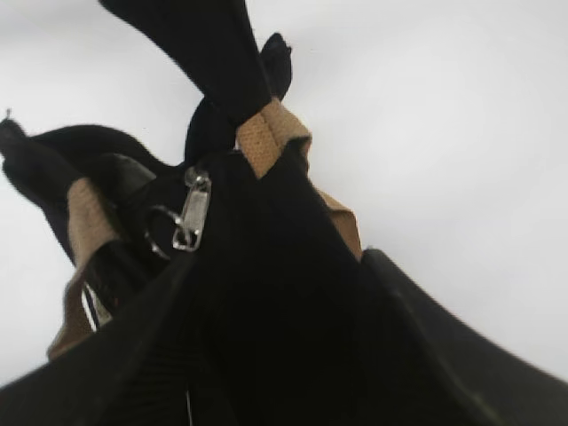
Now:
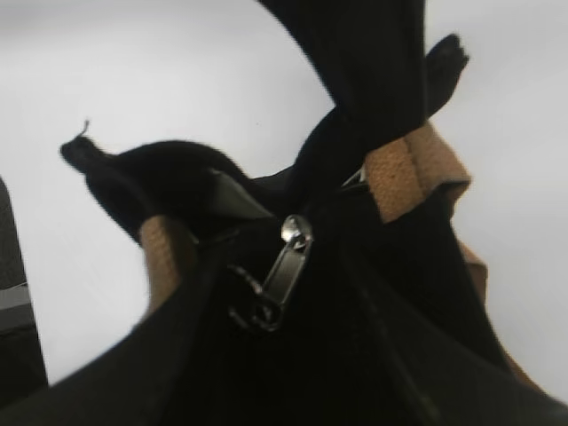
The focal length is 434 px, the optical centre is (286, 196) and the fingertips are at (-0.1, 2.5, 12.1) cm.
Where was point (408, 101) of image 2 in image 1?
[255, 83]
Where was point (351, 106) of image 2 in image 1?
[216, 94]
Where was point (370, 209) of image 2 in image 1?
[247, 171]
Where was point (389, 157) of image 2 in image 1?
[252, 129]
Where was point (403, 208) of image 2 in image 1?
[269, 164]
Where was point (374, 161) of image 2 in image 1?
[242, 133]
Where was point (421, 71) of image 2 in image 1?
[258, 60]
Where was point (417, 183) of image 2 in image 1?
[274, 143]
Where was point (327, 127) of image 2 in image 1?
[202, 112]
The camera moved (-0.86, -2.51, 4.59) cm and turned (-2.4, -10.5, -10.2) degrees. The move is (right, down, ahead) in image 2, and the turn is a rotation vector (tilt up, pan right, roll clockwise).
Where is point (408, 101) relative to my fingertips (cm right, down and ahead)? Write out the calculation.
Match in image 1: (255, 83)
Lens distortion: small
Without the rotation = (255, 83) rotated by (2.4, 10.5, 10.2) degrees = (357, 66)
Disparity in x = 357 - 408 = -51 px
Pixels from centre = 357 - 286 = 71 px
Depth = (focal length * move right - pixels from centre * move ahead) / disparity = (434 * (-0.86) - 71 * 4.59) / (-51) = (-373.24 - 325.89) / (-51) = -699.13 / (-51) = 13.7 cm
Right of the camera = (x - centre x) * depth / focal length = (408 - 286) * 13.7 / 434 = 3.9 cm
Down from the camera = (y - centre y) * depth / focal length = (101 - 196) * 13.7 / 434 = -3.0 cm
From the fingertips = (right, down, depth) - fingertips = (3.9, -3.0, 13.7) - (-0.1, 2.5, 12.1) = (4.0, -5.5, 1.6) cm
Would closing now pinch that exact spot? no
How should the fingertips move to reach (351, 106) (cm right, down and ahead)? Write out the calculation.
Match in image 1: (216, 94)
Lens distortion: small
Without the rotation = (216, 94) rotated by (2.4, 10.5, 10.2) degrees = (316, 72)
Disparity in x = 316 - 351 = -35 px
Pixels from centre = 316 - 286 = 30 px
Depth = (focal length * move right - pixels from centre * move ahead) / disparity = (434 * (-0.86) - 30 * 4.59) / (-35) = (-373.24 - 137.7) / (-35) = -510.94 / (-35) = 14.6 cm
Right of the camera = (x - centre x) * depth / focal length = (351 - 286) * 14.6 / 434 = 2.2 cm
Down from the camera = (y - centre y) * depth / focal length = (106 - 196) * 14.6 / 434 = -3.0 cm
From the fingertips = (right, down, depth) - fingertips = (2.2, -3.0, 14.6) - (-0.1, 2.5, 12.1) = (2.3, -5.5, 2.5) cm
Would closing now pinch that exact spot? no
